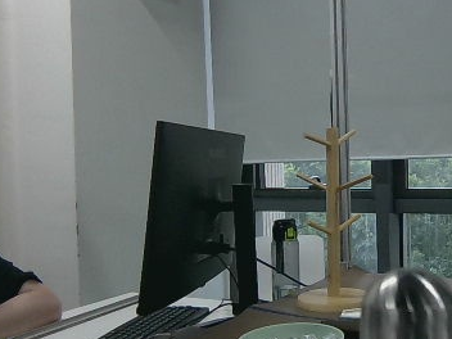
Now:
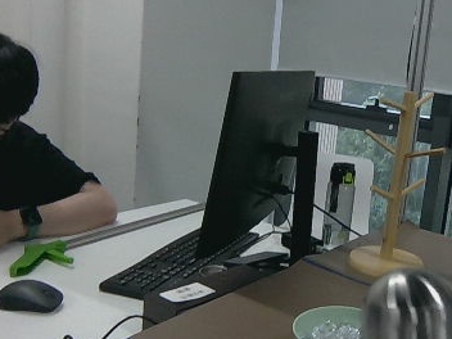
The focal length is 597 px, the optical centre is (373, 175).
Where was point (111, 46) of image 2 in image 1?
[43, 158]
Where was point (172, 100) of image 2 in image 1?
[111, 203]
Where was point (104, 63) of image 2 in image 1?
[38, 175]
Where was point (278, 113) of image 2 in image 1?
[208, 171]
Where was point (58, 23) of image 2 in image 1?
out of view
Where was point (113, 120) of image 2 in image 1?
[51, 230]
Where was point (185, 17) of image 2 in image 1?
[116, 121]
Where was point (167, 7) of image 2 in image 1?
[97, 112]
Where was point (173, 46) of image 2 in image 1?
[107, 150]
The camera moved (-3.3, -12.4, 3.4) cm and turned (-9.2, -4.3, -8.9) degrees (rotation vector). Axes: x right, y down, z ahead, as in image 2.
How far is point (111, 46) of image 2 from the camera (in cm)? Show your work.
In image 1: (43, 158)
Lens distortion: small
Without the rotation = (43, 158) rotated by (9.2, 4.3, 8.9) degrees = (106, 16)
Parallax in y = 16 - 46 = -30 px
Pixels from centre = 16 - 175 = -159 px
Depth = (focal length * move down - pixels from centre * move ahead) / parallax = (597 * (-12.4) - (-159) * 3.4) / (-30) = (-7402.8 - (-540.6)) / (-30) = -6862.2 / (-30) = 228.7 cm
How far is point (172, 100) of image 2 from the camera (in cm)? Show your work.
In image 1: (111, 203)
Lens distortion: small
Without the rotation = (111, 203) rotated by (9.2, 4.3, 8.9) degrees = (167, 71)
Parallax in y = 71 - 100 = -29 px
Pixels from centre = 71 - 175 = -104 px
Depth = (focal length * move down - pixels from centre * move ahead) / parallax = (597 * (-12.4) - (-104) * 3.4) / (-29) = (-7402.8 - (-353.6)) / (-29) = -7049.2 / (-29) = 243.1 cm
